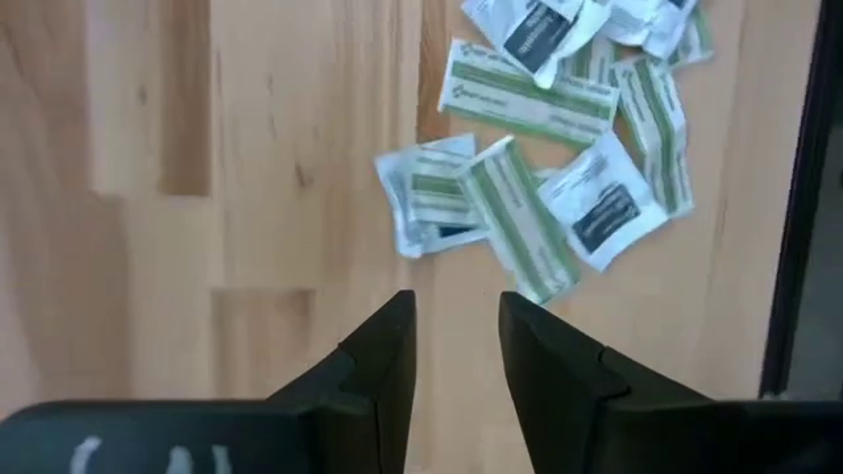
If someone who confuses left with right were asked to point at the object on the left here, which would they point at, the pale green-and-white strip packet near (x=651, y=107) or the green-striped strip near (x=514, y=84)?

The pale green-and-white strip packet.

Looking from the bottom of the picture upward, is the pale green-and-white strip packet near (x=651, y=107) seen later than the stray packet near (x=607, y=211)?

Yes.

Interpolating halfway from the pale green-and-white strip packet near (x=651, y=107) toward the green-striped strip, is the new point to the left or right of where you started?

Left.

